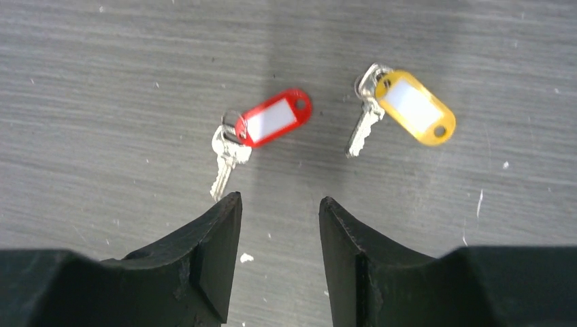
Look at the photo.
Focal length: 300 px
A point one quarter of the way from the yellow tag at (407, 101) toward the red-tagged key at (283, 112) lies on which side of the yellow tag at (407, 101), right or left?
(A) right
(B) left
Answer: (B)
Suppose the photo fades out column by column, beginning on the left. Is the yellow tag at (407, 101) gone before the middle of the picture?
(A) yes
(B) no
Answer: (B)
